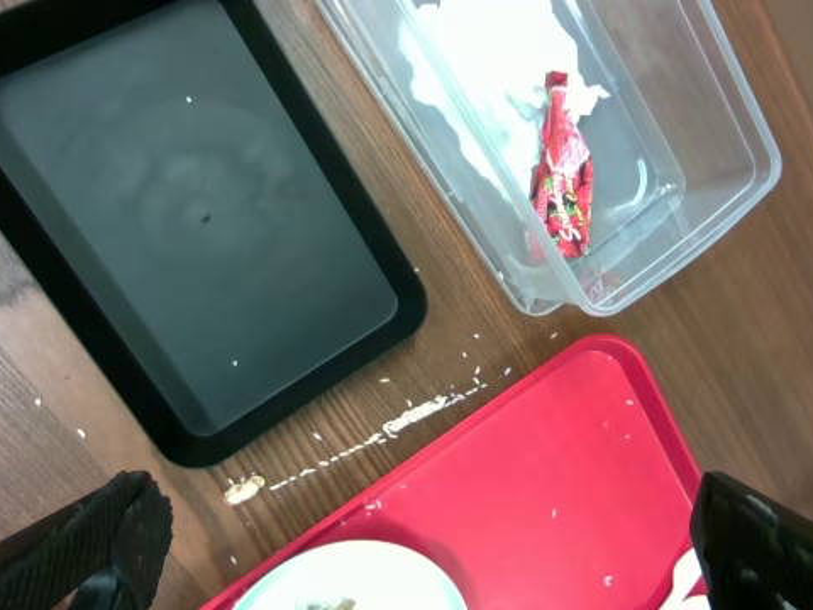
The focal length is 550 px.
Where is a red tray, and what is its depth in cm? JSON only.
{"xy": [541, 500], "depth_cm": 43.1}
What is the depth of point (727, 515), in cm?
8.4
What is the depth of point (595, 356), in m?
0.443
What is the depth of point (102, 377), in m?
0.342
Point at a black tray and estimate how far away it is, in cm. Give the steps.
Pixel: (161, 178)
Opposite edges: (35, 277), (307, 95)
Apparent size = √((307 - 35)² + (277 - 95)²) = 327 px
True size ≈ 20.3 cm
Distance from the camera = focal length · true size / apparent size = 550 · 20.3 / 327 = 34.1 cm
